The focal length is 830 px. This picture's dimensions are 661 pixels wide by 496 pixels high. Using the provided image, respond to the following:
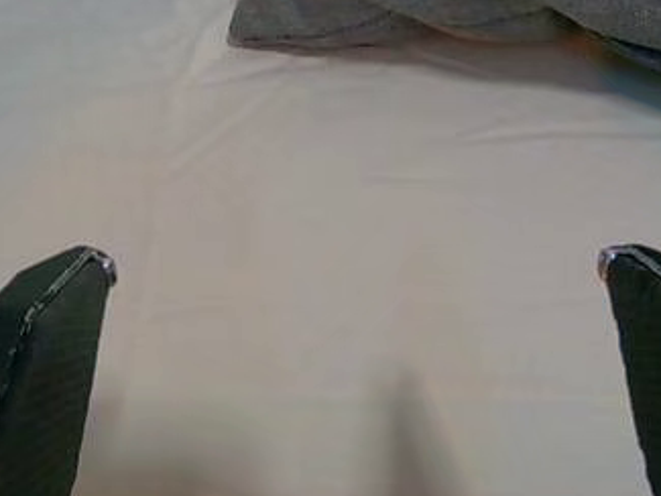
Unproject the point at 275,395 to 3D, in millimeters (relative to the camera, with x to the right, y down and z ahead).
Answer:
(-14, 37, 214)

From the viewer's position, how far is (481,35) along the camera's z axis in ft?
0.79

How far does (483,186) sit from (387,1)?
5.9cm

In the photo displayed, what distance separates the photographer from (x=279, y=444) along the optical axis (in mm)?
210

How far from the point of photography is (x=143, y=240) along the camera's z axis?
0.792ft

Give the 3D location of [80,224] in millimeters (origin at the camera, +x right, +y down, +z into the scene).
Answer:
(-76, -7, 249)

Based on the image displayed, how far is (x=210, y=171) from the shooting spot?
0.819ft

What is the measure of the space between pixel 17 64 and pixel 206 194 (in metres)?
0.10

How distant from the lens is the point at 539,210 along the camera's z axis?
0.22 m

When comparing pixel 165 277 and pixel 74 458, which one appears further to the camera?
pixel 165 277

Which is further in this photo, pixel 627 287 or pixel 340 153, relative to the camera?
pixel 340 153

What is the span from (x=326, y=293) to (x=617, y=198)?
80 mm

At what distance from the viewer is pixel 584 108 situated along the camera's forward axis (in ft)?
0.77

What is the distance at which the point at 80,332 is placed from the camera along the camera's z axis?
9.9 centimetres

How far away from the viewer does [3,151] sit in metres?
0.27

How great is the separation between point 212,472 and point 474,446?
65mm

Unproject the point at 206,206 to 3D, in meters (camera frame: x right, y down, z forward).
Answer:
(-0.037, -0.012, 0.244)

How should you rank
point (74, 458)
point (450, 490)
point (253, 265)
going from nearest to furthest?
point (74, 458), point (450, 490), point (253, 265)

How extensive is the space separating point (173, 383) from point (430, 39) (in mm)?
131

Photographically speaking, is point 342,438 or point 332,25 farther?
point 332,25

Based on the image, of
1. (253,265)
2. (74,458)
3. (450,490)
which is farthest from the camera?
(253,265)

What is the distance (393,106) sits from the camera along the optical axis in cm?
24.9

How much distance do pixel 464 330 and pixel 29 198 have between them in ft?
0.46
